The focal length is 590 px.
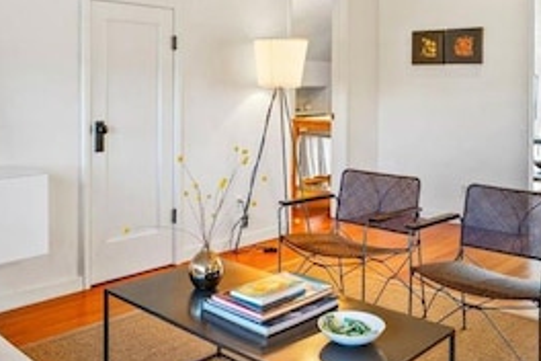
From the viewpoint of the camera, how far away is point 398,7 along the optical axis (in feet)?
18.3

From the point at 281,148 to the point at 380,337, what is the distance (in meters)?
3.12

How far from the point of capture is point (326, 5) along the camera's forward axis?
678 cm

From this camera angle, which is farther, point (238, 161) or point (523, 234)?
point (238, 161)

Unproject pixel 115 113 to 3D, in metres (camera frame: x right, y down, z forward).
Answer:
(-1.00, -0.44, 3.78)

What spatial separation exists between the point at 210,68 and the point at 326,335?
9.03 ft

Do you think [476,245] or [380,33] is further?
[380,33]

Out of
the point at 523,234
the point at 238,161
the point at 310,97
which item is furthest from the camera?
the point at 310,97

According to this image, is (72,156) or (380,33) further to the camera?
(380,33)

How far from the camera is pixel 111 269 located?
3920mm

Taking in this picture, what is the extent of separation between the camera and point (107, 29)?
143 inches

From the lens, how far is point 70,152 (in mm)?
3568

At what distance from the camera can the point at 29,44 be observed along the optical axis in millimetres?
3268

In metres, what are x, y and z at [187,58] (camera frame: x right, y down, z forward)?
(-0.59, -0.88, 4.13)

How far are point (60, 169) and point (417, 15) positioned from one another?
3610mm

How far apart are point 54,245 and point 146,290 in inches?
54.9

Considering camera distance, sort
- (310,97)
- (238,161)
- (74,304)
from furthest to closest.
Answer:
(310,97) → (238,161) → (74,304)

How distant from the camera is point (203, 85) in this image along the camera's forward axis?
427 centimetres

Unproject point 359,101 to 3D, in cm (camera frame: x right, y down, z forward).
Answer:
(84, -77, 564)

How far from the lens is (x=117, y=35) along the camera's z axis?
3693mm

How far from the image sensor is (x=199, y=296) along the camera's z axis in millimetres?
2338

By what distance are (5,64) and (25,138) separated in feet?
1.42

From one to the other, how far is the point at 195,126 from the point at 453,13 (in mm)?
2673
